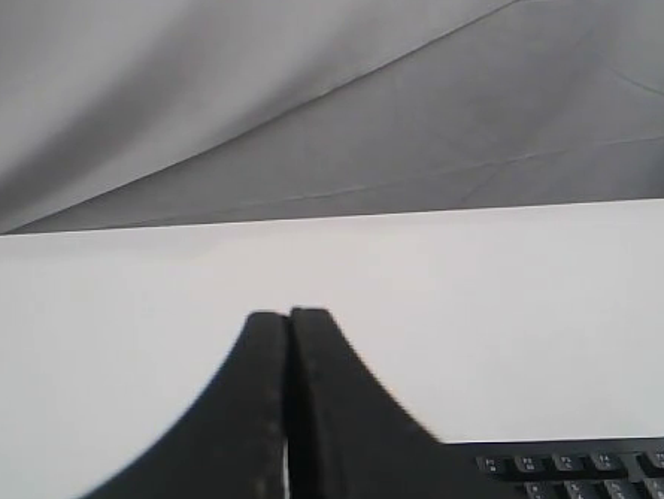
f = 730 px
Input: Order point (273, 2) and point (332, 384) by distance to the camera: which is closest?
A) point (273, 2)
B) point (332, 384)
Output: B
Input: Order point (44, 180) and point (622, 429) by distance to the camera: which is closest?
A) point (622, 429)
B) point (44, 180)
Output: A
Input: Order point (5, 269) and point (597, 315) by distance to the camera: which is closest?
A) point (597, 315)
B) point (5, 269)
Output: A
